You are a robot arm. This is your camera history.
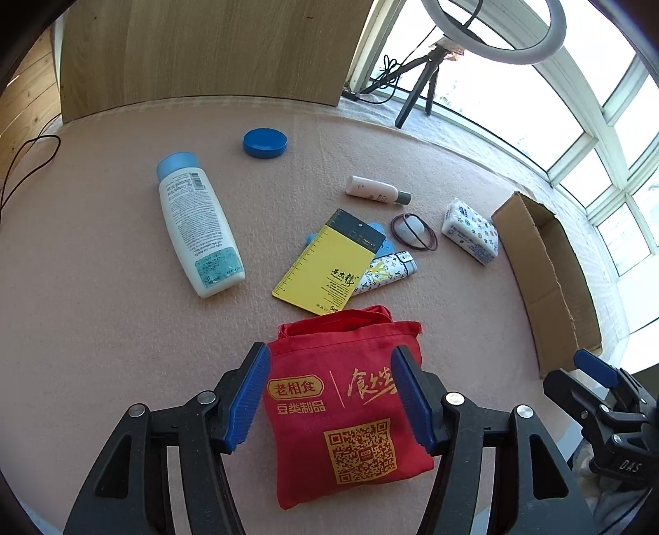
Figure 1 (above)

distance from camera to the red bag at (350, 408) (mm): 120
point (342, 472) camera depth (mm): 105
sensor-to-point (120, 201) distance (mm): 176
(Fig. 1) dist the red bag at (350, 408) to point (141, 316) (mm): 155
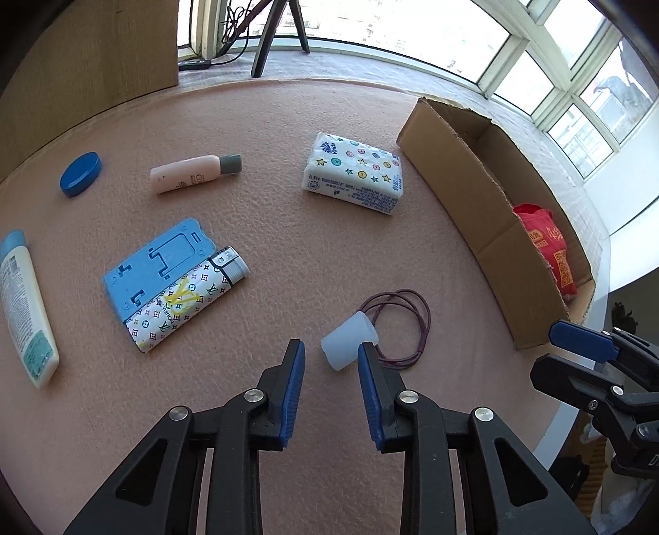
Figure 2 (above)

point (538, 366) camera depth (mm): 85
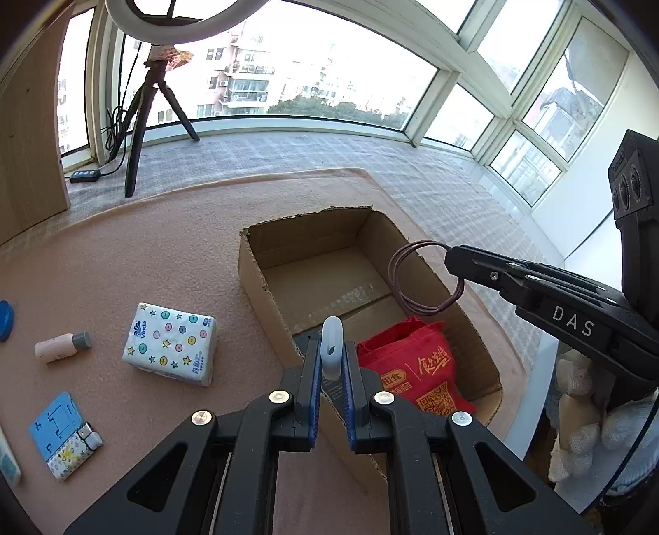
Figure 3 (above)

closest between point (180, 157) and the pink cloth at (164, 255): pink cloth at (164, 255)
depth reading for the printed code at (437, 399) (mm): 183
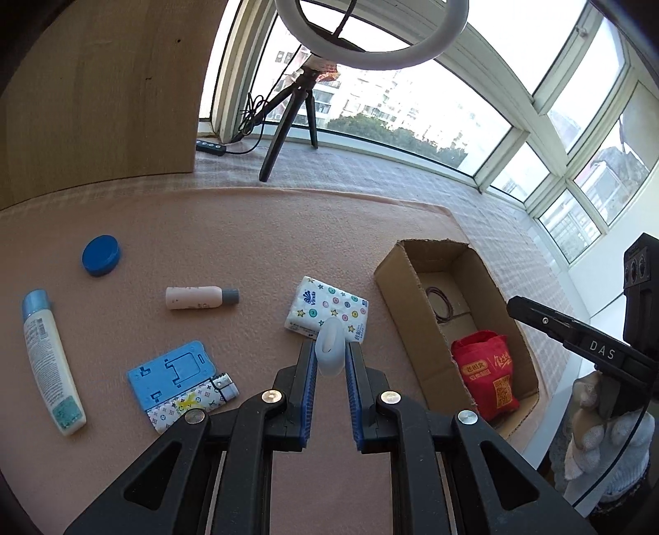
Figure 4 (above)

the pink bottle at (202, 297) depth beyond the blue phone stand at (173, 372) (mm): 38
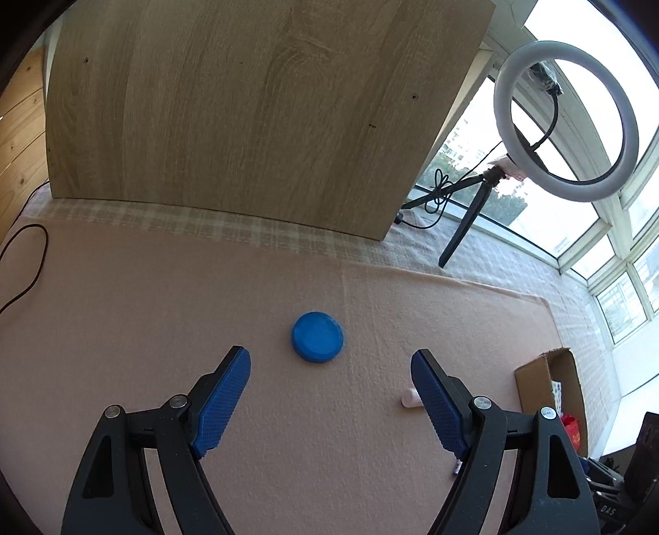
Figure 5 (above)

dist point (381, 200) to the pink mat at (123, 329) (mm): 334
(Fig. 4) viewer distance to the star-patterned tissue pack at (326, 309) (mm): 241
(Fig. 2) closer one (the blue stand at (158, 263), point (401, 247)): blue stand at (158, 263)
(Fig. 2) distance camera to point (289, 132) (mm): 215
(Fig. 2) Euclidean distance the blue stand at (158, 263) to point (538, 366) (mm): 216
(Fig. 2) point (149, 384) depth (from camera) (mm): 108
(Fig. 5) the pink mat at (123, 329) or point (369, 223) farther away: point (369, 223)
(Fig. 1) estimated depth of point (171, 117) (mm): 247
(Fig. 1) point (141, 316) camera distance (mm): 145
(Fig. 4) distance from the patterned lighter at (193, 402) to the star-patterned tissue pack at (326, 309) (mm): 148
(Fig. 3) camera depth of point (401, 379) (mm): 193
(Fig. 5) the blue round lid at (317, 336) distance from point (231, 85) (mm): 274
